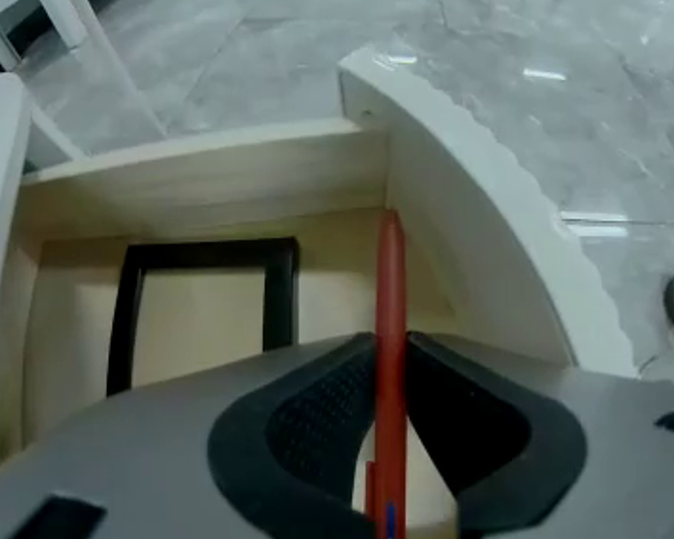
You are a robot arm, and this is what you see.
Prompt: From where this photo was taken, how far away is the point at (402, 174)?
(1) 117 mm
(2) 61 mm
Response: (1)

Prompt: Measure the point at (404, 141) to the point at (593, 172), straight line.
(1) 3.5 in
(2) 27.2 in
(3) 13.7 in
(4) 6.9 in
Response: (3)

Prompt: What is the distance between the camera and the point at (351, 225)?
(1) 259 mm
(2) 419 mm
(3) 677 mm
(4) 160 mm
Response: (4)

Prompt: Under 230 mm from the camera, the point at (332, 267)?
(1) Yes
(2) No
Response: (1)

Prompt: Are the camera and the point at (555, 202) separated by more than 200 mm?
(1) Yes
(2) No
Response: (1)

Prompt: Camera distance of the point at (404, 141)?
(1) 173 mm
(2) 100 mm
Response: (2)

